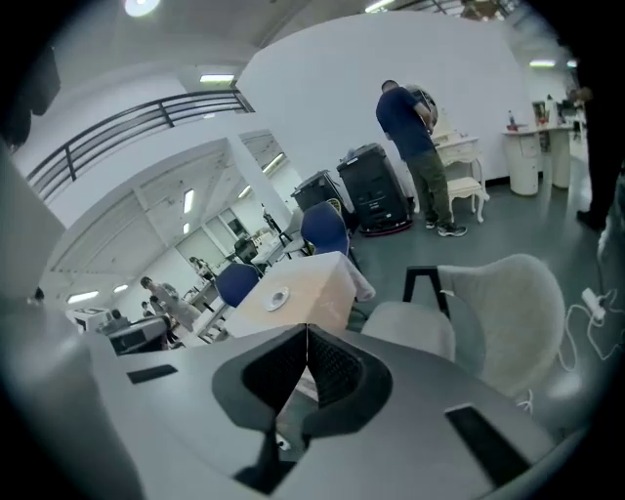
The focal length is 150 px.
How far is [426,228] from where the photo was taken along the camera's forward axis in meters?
1.402

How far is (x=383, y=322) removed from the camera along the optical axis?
55.4cm

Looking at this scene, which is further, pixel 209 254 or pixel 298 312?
pixel 209 254

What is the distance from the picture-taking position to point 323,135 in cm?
192.7

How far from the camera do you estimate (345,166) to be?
1.486 m

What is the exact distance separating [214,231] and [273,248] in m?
3.988

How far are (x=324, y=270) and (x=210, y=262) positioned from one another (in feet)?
18.331

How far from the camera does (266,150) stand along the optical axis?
12.951 feet

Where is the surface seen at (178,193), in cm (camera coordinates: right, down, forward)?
(-287.6, -132.5, 251.8)

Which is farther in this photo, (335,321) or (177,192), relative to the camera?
(177,192)

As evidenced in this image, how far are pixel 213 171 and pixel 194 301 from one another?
3143mm

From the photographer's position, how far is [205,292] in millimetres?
3288

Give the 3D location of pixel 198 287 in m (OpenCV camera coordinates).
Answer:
(-2.790, 0.880, 3.230)

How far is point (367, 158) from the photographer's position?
1.328 meters

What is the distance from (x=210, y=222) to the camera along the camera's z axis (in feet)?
15.680

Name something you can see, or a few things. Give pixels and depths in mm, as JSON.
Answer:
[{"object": "table", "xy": [298, 287], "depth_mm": 733}]

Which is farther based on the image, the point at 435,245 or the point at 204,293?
the point at 204,293

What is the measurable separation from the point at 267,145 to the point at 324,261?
4.512 m
